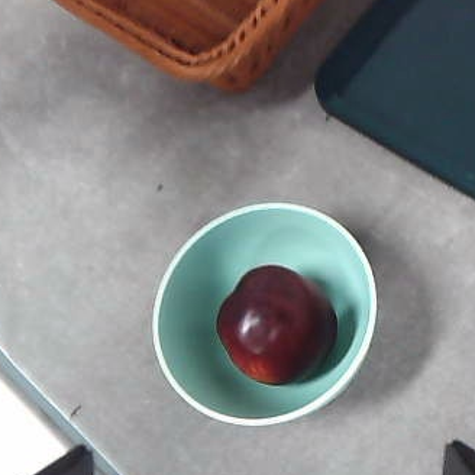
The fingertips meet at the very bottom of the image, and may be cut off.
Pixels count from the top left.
Measured from the fingertips, the bowl at pixel [183, 355] is 23 centimetres away.
The remaining forward travel before the fingers are even with the plum at pixel [274, 322] is 20 centimetres.
